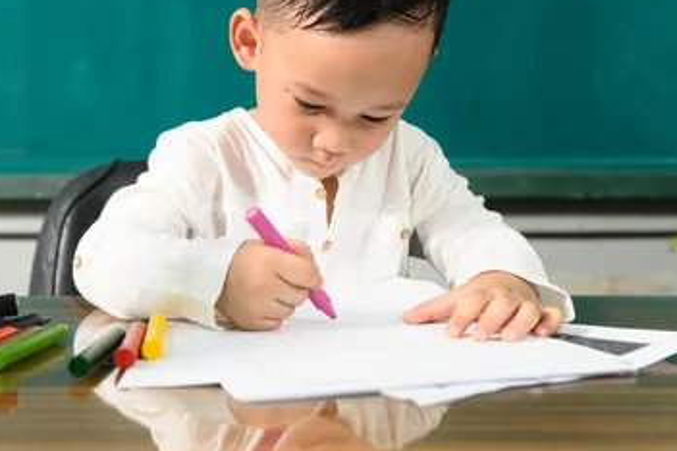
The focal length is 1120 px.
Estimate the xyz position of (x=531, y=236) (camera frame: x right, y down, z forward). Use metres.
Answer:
(0.28, 0.02, 1.64)

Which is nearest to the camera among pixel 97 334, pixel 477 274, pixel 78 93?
pixel 97 334

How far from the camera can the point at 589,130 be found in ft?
5.48

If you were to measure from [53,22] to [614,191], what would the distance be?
33.1 inches

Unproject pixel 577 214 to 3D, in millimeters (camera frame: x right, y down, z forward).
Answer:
(344, -15, 1636)

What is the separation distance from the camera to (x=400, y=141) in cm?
125

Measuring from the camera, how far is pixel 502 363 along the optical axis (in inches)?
28.3

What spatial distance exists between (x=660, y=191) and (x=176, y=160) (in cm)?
78

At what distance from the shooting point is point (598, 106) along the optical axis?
1668mm

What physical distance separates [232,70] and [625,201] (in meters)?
0.60

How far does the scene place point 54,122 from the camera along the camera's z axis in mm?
1632

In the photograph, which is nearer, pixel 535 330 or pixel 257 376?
pixel 257 376

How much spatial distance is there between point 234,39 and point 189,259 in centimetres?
30

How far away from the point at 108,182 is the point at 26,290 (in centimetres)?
43

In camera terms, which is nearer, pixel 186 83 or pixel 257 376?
pixel 257 376

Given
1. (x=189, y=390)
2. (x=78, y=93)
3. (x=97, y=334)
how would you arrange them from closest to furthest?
(x=189, y=390) → (x=97, y=334) → (x=78, y=93)

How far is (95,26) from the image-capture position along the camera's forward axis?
1.62 m

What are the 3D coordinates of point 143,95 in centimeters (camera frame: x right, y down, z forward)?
(-29, -19, 164)

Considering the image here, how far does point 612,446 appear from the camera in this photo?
0.55 m

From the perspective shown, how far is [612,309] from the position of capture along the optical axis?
1031 millimetres

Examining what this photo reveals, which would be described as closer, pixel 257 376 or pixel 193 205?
pixel 257 376

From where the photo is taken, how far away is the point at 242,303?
0.85 metres

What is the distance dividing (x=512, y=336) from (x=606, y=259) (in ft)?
2.87
